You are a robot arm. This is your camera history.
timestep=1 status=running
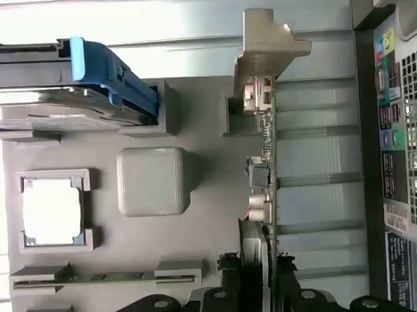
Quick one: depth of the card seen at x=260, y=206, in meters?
0.149 meters

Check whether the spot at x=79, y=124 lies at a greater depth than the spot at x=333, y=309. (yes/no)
Yes

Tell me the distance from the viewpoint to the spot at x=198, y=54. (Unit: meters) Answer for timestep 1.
0.295 meters

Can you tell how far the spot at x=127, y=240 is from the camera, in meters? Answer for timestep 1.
0.291 meters

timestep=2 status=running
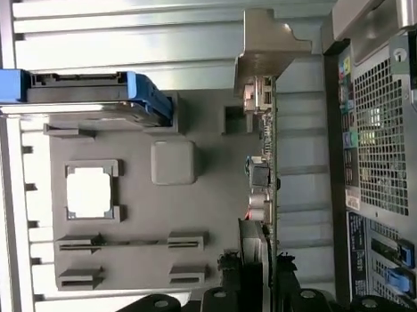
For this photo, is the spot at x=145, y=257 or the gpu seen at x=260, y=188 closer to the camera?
The gpu seen at x=260, y=188

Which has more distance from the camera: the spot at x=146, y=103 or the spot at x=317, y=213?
The spot at x=317, y=213

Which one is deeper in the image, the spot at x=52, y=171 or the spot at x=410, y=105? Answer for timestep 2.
The spot at x=52, y=171

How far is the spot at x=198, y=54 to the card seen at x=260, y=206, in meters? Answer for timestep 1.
0.183 meters

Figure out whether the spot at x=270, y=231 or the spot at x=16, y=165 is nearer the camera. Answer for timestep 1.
The spot at x=270, y=231

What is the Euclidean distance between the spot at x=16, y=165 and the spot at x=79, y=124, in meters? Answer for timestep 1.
0.103 meters

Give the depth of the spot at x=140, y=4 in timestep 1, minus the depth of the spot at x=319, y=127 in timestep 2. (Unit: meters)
-0.066 meters

